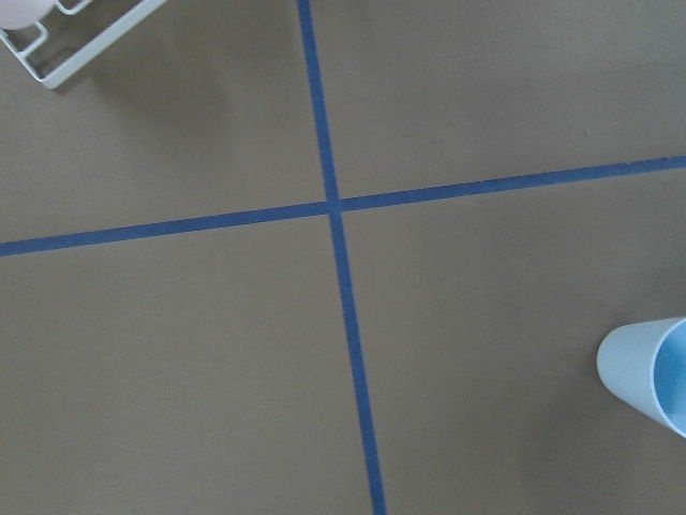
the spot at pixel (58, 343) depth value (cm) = 38
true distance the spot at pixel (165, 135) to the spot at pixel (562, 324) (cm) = 34
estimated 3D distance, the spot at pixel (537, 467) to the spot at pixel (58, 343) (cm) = 37
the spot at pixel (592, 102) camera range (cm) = 40
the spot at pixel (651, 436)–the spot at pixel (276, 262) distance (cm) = 32
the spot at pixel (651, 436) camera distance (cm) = 38
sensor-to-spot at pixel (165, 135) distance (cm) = 39
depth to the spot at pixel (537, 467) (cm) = 38
